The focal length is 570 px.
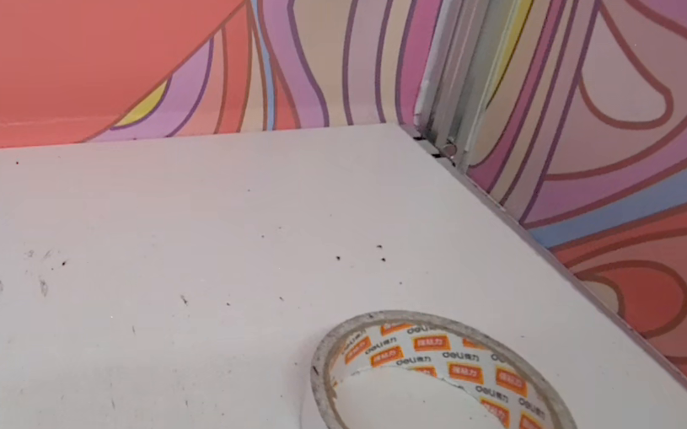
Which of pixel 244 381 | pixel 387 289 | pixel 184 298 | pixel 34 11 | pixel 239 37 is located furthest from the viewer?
pixel 239 37

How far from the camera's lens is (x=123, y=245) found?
307 millimetres

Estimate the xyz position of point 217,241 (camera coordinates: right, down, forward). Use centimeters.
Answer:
(-7.4, 1.5, 32.5)

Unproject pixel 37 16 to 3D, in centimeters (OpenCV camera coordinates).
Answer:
(-21.9, -13.8, 37.8)

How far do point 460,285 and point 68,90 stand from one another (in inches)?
12.07

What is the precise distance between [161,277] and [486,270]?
0.583 ft

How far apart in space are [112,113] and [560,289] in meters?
0.323

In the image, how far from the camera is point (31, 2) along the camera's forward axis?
372mm

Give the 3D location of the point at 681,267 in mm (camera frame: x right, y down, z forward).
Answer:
(167, 29, 368)

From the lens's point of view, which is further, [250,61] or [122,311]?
[250,61]

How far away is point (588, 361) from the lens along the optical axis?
0.301 meters

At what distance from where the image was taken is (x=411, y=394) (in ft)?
0.845

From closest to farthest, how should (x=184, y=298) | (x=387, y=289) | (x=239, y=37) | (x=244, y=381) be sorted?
(x=244, y=381)
(x=184, y=298)
(x=387, y=289)
(x=239, y=37)

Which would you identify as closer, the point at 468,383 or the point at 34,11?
the point at 468,383

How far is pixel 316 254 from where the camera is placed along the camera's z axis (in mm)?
331

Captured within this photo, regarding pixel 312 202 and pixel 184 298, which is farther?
pixel 312 202

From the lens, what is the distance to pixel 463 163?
0.536m

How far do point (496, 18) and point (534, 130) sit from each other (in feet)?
0.283

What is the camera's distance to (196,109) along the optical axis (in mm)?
458

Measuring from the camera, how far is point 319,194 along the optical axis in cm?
38.8

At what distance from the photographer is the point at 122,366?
23.4cm

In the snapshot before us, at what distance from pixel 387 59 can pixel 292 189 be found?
0.559ft

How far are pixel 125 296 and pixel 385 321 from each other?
12.7cm
